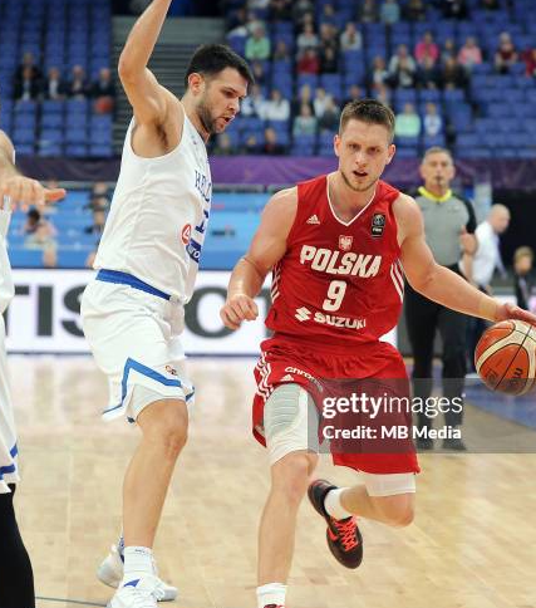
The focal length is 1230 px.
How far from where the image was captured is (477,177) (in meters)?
18.5

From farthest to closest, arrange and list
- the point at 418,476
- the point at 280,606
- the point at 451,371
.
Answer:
the point at 451,371 > the point at 418,476 > the point at 280,606

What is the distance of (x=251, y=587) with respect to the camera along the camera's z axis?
4813mm

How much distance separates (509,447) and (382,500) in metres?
4.39

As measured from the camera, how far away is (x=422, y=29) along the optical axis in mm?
23678

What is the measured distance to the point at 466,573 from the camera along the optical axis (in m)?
5.05

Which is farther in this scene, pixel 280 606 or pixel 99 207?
pixel 99 207

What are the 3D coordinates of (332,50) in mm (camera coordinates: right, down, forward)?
(1170, -4622, 22350)

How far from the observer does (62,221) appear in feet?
60.6

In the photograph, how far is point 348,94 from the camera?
21718mm

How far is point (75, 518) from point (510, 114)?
16.5 metres

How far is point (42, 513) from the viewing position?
6213 mm

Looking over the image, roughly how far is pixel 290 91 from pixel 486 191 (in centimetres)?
490

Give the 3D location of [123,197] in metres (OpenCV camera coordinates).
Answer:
(-0.53, -0.39, 4.55)

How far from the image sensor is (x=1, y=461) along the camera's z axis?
10.7ft

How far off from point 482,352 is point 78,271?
10129 mm

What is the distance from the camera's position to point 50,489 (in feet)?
22.6

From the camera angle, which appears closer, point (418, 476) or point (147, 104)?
point (147, 104)

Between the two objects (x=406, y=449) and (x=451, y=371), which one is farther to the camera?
(x=451, y=371)

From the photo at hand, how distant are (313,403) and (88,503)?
8.21ft

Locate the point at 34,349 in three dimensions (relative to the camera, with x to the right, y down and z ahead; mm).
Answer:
(-2754, 540, 14520)

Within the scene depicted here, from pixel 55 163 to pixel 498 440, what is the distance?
1077 centimetres

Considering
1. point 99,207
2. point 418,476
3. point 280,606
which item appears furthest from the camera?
point 99,207
